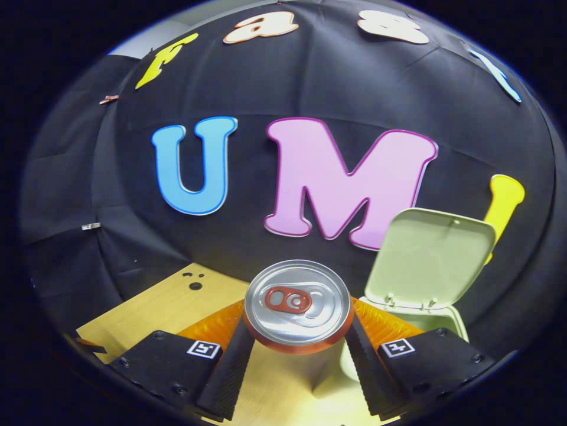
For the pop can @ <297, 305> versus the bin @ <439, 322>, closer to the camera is the pop can.
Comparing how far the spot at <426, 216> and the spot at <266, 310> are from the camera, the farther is the spot at <426, 216>.
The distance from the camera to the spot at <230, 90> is 36.0 centimetres.
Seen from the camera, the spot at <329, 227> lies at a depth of 41.8 centimetres.
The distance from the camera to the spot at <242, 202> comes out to 47.7 centimetres.
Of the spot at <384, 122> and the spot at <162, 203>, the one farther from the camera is the spot at <162, 203>.
